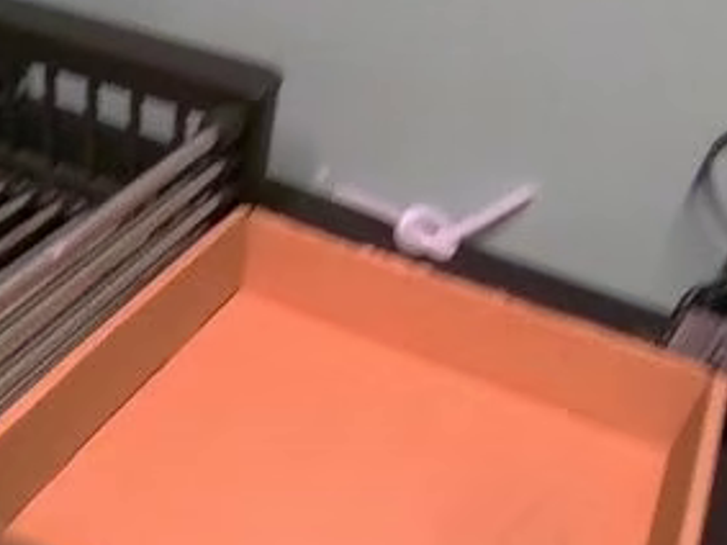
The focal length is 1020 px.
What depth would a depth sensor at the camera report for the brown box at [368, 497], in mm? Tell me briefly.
Estimated at 349 mm.

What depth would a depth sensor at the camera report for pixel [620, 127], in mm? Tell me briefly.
Estimated at 465 mm.

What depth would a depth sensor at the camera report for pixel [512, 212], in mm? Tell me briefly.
Estimated at 503 mm.

